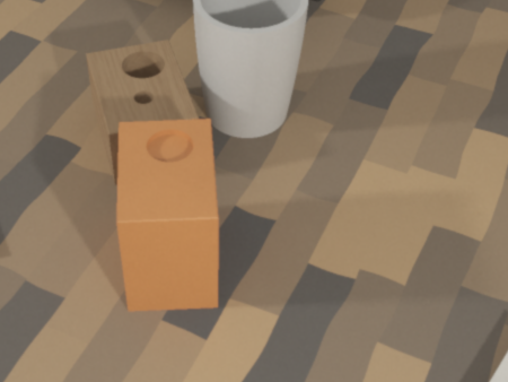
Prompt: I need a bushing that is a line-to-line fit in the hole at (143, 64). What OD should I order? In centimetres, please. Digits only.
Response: 2.4

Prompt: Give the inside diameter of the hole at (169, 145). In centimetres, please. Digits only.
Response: 2.2

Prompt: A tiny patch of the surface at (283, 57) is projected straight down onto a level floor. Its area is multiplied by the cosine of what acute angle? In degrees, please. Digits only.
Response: 87

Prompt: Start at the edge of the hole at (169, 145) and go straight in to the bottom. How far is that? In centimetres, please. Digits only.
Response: 0.3

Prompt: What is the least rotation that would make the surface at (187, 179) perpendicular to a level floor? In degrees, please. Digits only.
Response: 90

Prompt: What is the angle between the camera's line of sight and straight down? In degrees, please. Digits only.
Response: 44

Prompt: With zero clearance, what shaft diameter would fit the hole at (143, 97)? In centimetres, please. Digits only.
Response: 1.1

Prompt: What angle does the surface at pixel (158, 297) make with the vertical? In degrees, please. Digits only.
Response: 0

